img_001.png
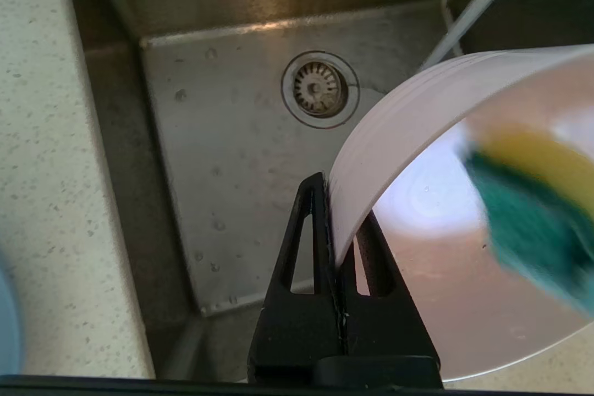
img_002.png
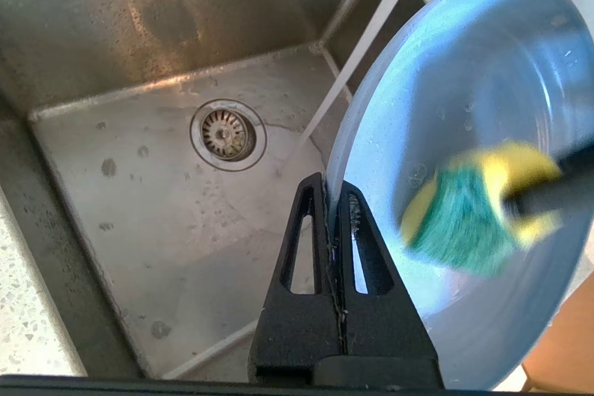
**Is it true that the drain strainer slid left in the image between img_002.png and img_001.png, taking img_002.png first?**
No.

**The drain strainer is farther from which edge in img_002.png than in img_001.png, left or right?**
Right.

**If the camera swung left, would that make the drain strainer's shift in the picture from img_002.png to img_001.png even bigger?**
Yes.

